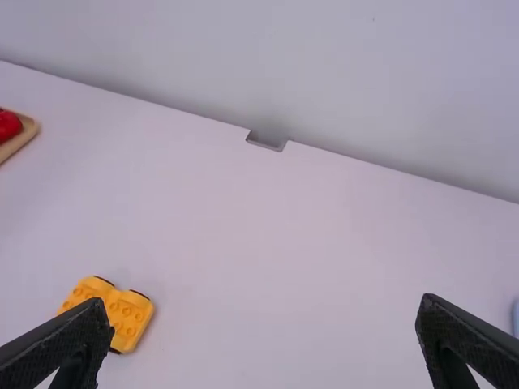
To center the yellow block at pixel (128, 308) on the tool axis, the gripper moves 14.1 centimeters to the left and 17.8 centimeters down.
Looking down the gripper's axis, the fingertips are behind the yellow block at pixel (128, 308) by 17.9 centimeters.
